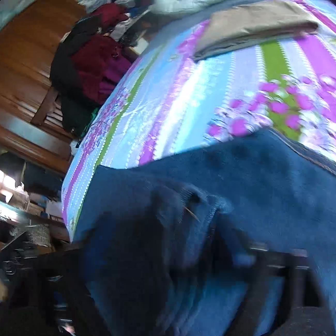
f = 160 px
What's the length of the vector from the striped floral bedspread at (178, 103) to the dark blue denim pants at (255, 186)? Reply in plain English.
Straight-line distance, the striped floral bedspread at (178, 103) to the dark blue denim pants at (255, 186): 195mm.
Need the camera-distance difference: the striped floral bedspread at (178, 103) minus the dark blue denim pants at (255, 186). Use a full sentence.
Depth-wise, the striped floral bedspread at (178, 103) exceeds the dark blue denim pants at (255, 186) by 142mm.
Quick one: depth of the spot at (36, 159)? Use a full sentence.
In camera coordinates, the spot at (36, 159) has a depth of 1200mm.
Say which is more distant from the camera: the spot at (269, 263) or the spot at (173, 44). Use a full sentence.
Depth comparison of the spot at (269, 263) and the spot at (173, 44): the farther is the spot at (173, 44).
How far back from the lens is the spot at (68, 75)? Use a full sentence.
In this image, the depth of the spot at (68, 75) is roughly 803mm.
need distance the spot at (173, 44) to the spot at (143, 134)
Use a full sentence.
The Euclidean distance from the spot at (173, 44) to the spot at (143, 134) measures 456mm.
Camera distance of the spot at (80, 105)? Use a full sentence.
The picture puts the spot at (80, 105) at a depth of 1056mm.
